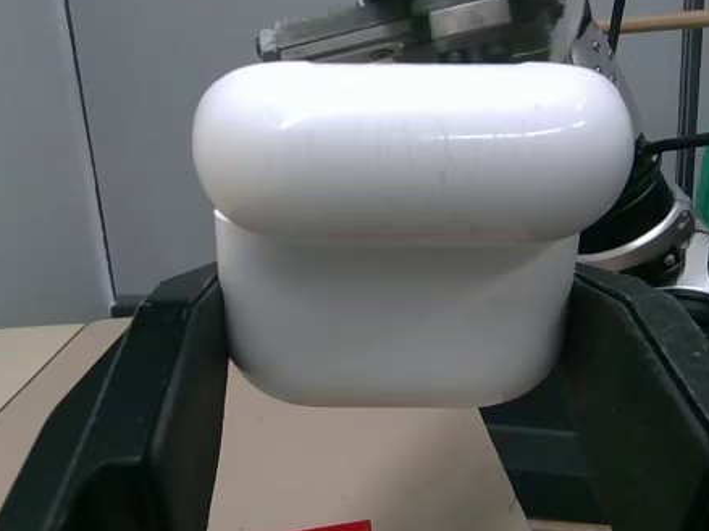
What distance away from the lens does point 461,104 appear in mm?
71

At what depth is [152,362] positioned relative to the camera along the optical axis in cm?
7.0

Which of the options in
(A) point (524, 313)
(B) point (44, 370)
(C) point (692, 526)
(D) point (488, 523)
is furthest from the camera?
(B) point (44, 370)

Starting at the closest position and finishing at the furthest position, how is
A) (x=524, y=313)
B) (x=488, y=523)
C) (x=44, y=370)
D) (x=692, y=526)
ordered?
(x=692, y=526), (x=524, y=313), (x=488, y=523), (x=44, y=370)

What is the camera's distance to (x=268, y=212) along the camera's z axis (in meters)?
0.073

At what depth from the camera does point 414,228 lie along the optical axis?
0.244 feet

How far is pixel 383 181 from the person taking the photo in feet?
0.232

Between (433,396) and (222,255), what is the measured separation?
3.6 centimetres

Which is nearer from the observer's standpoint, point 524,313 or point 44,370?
point 524,313

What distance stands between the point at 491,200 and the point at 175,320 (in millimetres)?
41

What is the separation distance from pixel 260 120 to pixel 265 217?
11mm

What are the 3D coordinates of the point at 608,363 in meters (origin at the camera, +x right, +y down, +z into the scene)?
(0.032, 0.012, 0.081)

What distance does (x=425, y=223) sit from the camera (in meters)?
0.074

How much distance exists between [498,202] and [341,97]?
0.021m

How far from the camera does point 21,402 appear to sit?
53.5cm

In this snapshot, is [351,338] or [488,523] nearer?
[351,338]

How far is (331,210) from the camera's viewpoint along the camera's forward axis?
0.072 meters

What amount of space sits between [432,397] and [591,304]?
0.084ft

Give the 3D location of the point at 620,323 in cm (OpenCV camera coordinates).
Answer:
(3.2, 0.7, 7.8)

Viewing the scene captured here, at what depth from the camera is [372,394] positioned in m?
0.093

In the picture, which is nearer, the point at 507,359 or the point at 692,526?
the point at 692,526

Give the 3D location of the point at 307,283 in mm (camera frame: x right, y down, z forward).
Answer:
(-6, 2, 85)
